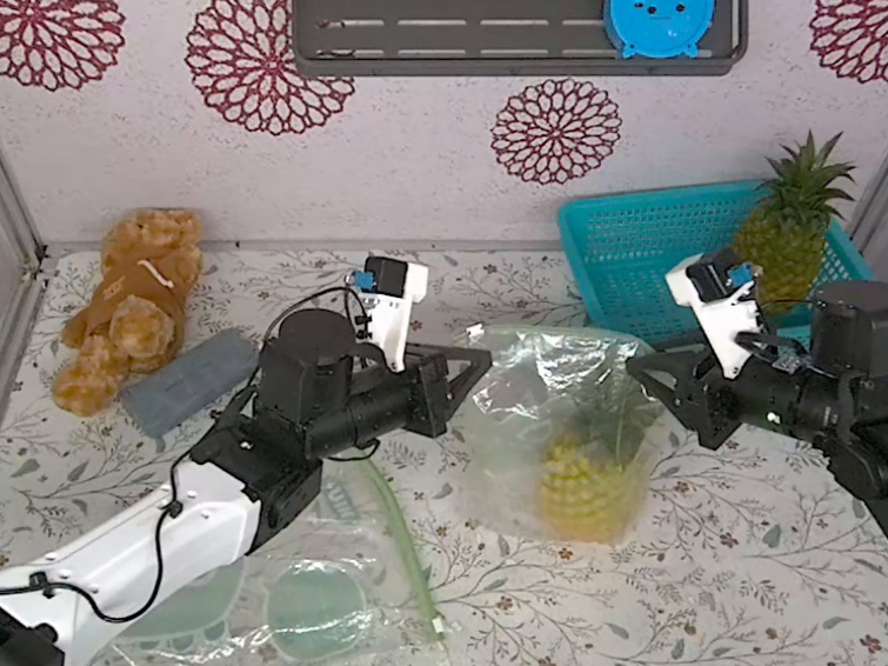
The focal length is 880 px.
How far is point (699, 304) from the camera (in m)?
0.656
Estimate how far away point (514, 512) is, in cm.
97.6
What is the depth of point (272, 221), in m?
1.258
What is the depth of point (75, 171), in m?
1.166
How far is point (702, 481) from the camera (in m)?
1.002
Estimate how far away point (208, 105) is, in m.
1.106
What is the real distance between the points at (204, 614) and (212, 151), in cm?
58.9
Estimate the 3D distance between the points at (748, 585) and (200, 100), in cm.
84.8
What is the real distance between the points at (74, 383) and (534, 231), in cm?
65.3
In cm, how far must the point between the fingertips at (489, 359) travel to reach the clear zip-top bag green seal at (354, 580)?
30.1
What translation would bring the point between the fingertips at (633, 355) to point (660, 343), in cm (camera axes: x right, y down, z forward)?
2.0, -1.1, -1.3
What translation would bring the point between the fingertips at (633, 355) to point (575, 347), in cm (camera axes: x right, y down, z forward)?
-4.8, -0.7, 0.7
